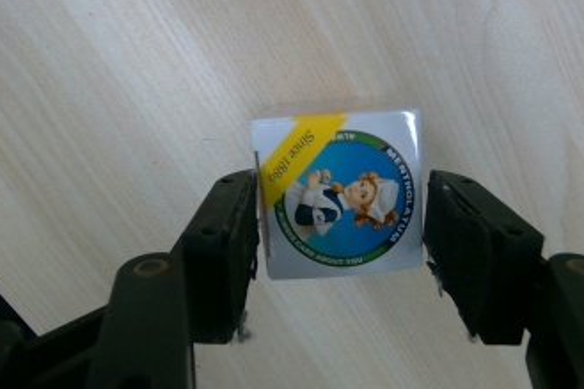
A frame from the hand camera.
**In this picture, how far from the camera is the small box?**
0.095 meters

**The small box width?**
0.040 meters

